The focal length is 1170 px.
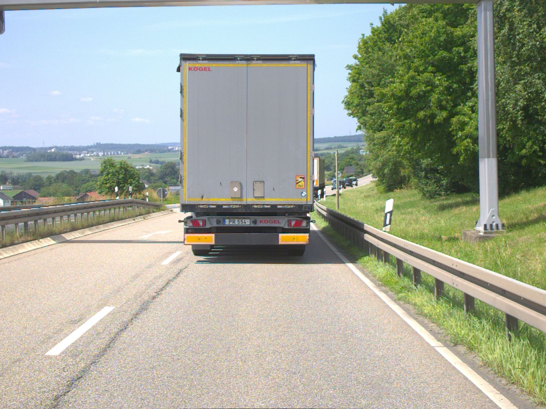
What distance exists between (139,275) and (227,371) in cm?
1018

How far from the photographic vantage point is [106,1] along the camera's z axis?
28.4 m

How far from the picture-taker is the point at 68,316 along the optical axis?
13696 millimetres

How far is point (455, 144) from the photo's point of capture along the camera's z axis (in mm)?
45648

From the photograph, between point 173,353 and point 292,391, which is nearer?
point 292,391

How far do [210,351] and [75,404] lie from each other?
8.88 feet

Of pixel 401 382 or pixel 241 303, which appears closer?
pixel 401 382

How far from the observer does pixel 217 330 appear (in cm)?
1232

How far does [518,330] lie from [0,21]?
74.6 feet

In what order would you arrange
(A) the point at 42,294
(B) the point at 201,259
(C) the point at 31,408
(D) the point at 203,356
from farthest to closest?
(B) the point at 201,259 > (A) the point at 42,294 > (D) the point at 203,356 > (C) the point at 31,408

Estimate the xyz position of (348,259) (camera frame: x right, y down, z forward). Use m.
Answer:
(1.56, 1.12, 24.25)

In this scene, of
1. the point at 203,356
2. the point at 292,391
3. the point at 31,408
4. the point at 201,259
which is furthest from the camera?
the point at 201,259

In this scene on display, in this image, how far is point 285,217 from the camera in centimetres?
2463

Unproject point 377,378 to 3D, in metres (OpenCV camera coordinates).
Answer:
(0.83, 1.38, 9.36)

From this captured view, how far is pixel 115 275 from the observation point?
19.7m

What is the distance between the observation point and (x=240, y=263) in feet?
74.3

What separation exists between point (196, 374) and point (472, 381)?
2.22 meters

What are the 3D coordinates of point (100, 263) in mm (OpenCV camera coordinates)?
(-3311, 1138, 22404)

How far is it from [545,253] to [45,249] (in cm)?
1171

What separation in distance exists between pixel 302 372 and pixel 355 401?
1.28 metres

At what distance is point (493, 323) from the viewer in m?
11.1

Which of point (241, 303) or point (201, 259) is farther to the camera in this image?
point (201, 259)

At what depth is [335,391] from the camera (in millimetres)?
8673
